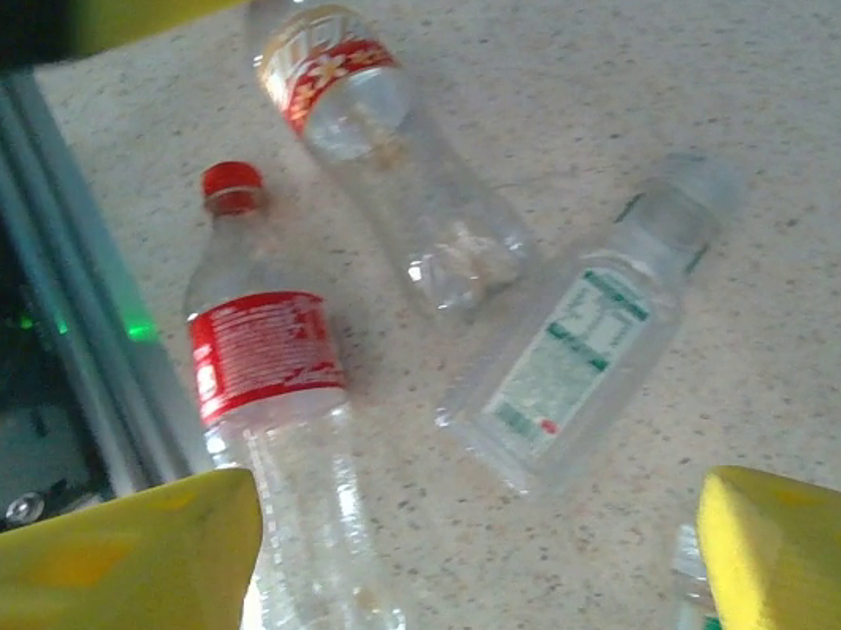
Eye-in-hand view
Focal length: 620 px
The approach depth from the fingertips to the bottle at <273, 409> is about 135 mm.
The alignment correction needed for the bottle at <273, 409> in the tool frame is 83 mm to the left and 93 mm down.
